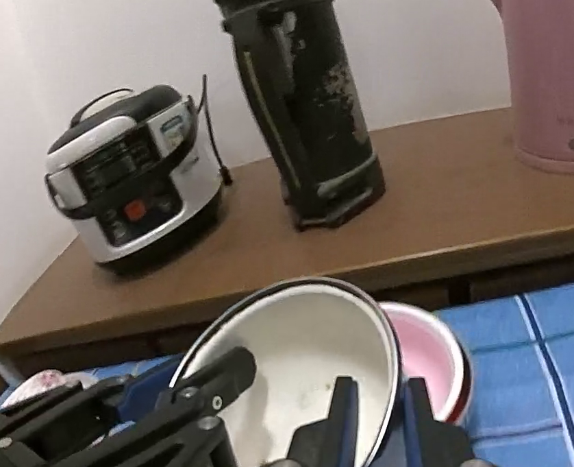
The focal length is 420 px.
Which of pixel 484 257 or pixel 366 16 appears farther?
pixel 366 16

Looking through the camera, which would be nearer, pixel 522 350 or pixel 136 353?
pixel 522 350

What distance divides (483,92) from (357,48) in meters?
0.226

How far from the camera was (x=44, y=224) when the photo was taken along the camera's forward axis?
2.503ft

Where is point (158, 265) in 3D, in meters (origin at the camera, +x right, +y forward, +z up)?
(-0.169, 0.531, -0.037)

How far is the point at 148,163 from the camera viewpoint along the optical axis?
1.556 feet

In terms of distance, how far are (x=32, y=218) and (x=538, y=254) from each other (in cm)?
84.8

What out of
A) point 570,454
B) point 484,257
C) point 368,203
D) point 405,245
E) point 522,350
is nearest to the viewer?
point 570,454

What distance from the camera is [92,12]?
2.199 feet

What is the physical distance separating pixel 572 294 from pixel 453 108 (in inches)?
17.84

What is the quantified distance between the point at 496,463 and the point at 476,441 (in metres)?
0.022

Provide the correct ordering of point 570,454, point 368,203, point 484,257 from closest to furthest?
1. point 570,454
2. point 484,257
3. point 368,203

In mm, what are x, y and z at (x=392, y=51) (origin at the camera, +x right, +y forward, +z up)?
(159, 636, 305)

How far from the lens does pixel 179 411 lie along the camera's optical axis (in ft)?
0.396

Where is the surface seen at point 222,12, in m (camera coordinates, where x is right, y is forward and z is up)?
(-0.072, 0.369, 0.216)

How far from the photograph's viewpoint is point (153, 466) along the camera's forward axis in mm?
93

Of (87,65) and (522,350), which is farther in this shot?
(87,65)

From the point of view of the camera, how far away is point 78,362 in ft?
1.704

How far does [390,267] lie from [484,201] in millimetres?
128

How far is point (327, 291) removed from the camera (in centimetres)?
16.4

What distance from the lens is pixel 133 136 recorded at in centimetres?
45.9

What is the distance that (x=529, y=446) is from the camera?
0.209 m

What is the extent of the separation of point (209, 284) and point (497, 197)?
314mm
